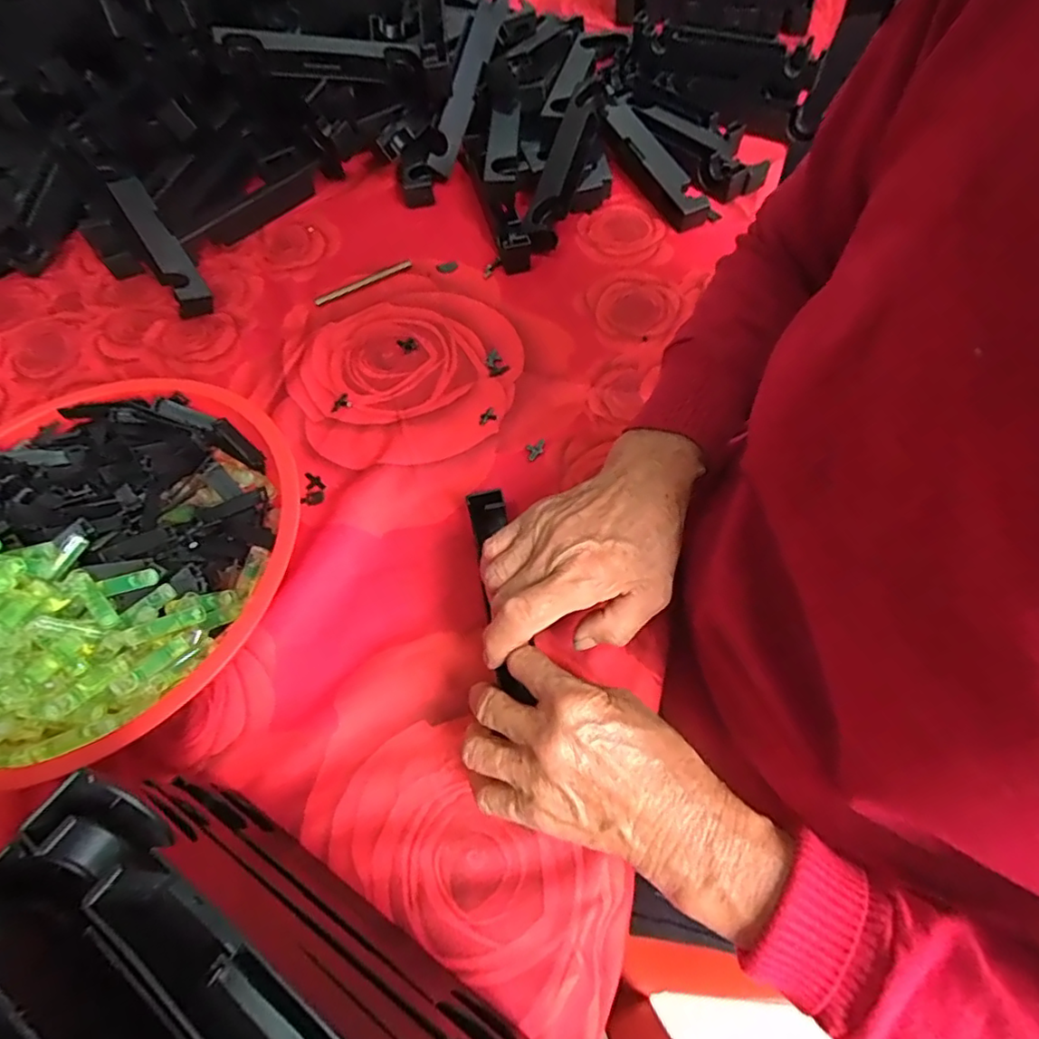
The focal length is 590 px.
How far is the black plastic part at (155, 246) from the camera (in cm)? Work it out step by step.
Opposite edges: (121, 177), (204, 315)
Real size ~ 14.9 cm
Apparent size = sqrt((204 - 121)**2 + (315 - 177)**2) = 161 px
Depth = focal length * real size / apparent size = 590 * 14.9 / 161 = 54.6 cm
